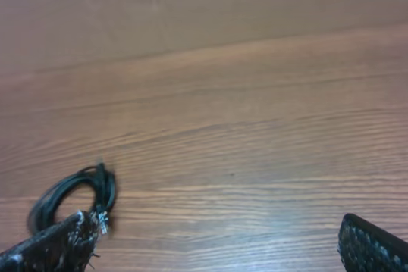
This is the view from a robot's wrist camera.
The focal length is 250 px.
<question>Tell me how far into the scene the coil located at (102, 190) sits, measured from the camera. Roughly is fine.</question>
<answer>15 inches</answer>
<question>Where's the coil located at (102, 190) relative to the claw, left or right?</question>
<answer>Left</answer>
